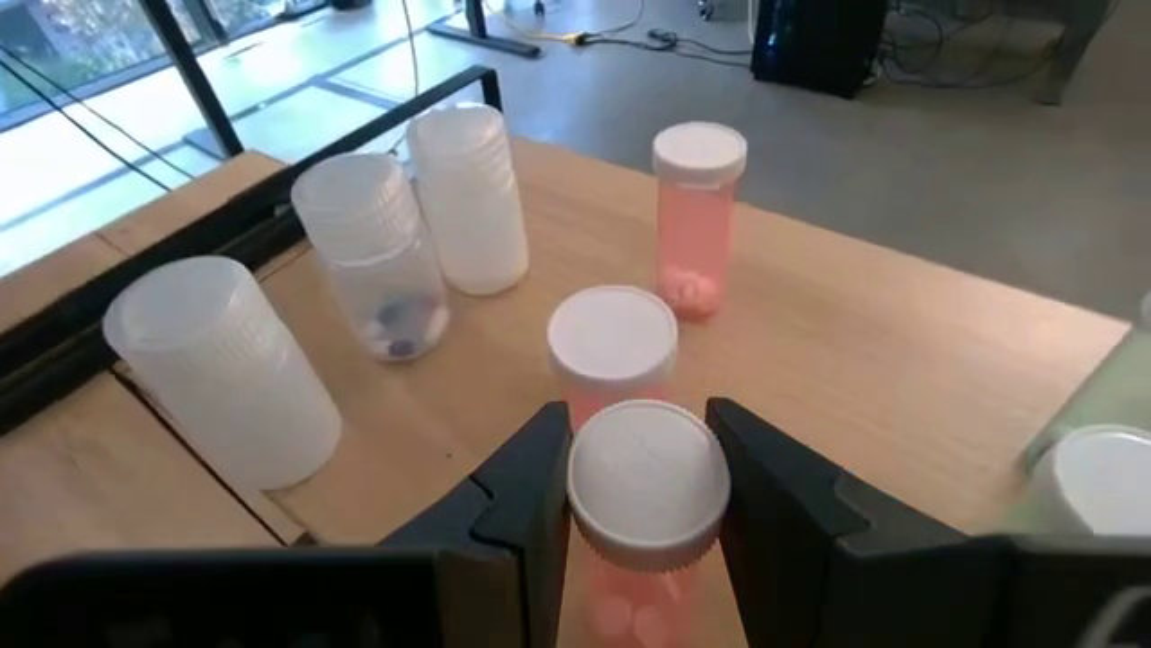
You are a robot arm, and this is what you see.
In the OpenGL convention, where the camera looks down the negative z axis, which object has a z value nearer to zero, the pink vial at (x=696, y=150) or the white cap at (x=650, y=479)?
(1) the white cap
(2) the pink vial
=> 1
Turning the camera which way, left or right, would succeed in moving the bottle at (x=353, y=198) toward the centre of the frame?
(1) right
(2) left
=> 2
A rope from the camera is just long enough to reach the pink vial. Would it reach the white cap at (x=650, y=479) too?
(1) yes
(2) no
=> 1
